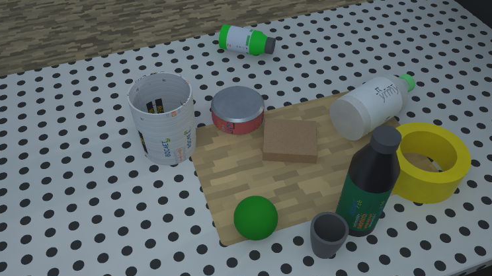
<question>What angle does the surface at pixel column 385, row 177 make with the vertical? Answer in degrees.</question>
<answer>24°</answer>
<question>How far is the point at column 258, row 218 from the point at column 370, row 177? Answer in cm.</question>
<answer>13.9 cm</answer>
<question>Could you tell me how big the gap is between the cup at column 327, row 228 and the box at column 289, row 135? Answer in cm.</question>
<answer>12.0 cm</answer>
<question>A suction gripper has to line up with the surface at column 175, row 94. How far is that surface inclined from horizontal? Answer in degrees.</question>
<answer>89°</answer>
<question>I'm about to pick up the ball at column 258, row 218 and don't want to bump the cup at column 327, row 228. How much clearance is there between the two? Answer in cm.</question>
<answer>4.2 cm</answer>
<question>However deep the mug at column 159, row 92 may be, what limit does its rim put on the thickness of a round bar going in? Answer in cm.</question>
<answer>8.3 cm</answer>
